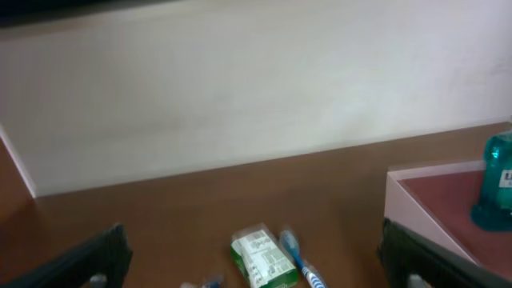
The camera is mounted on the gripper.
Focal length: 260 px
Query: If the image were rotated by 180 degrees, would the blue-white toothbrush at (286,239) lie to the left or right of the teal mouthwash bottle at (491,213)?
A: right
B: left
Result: A: right
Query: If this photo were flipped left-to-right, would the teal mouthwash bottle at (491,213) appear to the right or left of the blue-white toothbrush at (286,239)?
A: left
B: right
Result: A: left
